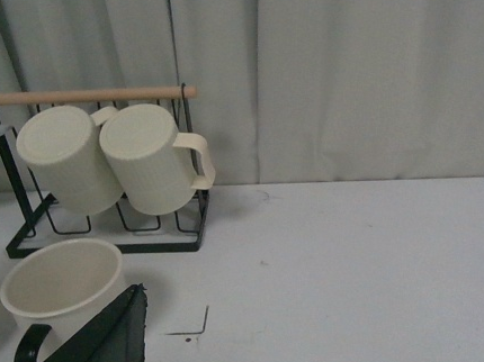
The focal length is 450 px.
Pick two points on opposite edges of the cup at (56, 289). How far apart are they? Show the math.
Actual size ~ 9.2 cm
Edges: (17, 322), (112, 244)
Size in pixels = sqrt((112 - 17)**2 + (322 - 244)**2) = 123 px
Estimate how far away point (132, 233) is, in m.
0.55
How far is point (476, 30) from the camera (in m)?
0.52
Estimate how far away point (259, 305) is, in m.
0.45
